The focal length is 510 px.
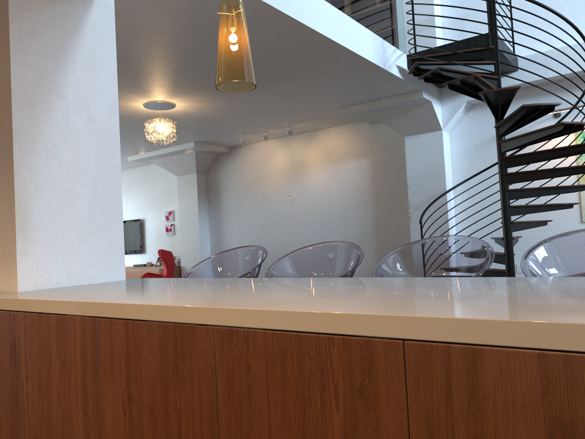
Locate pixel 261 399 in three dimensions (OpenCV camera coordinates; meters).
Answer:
(-0.08, 0.47, 1.31)

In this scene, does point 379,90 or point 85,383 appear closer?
point 85,383

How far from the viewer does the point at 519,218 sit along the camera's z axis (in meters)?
7.16

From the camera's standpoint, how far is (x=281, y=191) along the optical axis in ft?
31.5

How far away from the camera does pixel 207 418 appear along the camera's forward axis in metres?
1.42

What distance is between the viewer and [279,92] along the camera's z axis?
667cm

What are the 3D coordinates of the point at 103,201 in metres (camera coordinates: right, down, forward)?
(-1.05, -0.10, 2.80)

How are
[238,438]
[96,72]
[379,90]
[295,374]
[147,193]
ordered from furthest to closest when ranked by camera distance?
[147,193] > [379,90] > [96,72] > [238,438] > [295,374]

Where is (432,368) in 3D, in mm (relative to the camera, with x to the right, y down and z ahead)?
(289, 306, 1043)

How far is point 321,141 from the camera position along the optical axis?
9.10 m

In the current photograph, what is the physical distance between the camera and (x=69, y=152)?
2659mm

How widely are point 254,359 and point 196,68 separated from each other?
4.85 metres

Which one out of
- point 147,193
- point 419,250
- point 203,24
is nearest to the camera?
point 419,250

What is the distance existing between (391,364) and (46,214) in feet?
6.77

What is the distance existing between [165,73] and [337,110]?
295cm

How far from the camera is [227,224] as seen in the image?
10415 millimetres

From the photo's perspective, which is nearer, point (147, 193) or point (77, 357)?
point (77, 357)

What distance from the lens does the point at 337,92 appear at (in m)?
6.85

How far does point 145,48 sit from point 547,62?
5.12 metres

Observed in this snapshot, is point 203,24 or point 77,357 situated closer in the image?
point 77,357

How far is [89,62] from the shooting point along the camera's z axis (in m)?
2.79

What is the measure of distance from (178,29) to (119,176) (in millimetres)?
2234

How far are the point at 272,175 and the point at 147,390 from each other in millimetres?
8288
